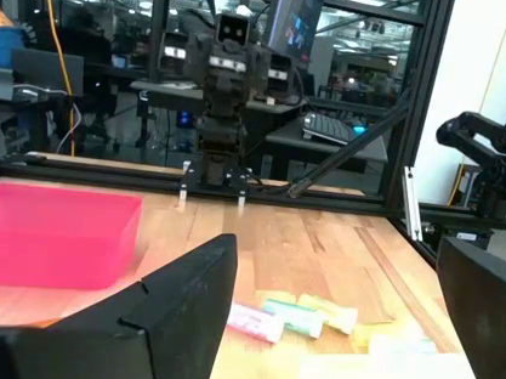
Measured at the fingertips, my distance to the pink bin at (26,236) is 38.0 cm.
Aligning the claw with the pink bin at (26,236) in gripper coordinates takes 27.6 cm left and 11.5 cm down.
